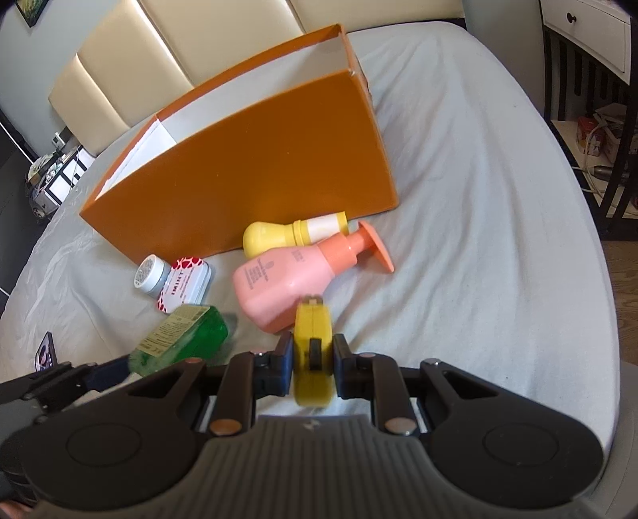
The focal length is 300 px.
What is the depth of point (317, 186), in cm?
20.3
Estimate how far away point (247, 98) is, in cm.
34.2
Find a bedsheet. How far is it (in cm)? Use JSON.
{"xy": [499, 287], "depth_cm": 16.0}
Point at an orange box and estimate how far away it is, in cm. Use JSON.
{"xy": [278, 139], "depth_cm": 17.3}
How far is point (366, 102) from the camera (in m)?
0.150
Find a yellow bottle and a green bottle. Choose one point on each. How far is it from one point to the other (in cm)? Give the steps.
Yellow bottle: pixel (262, 236), depth ≈ 21.4 cm
Green bottle: pixel (195, 330), depth ≈ 16.3 cm
Gap across the image ≈ 6.7 cm
Depth gap = 21.4 - 16.3 = 5.1 cm
Distance = sqrt(gap across the image^2 + depth gap^2) = sqrt(6.7^2 + 5.1^2) = 8.4 cm
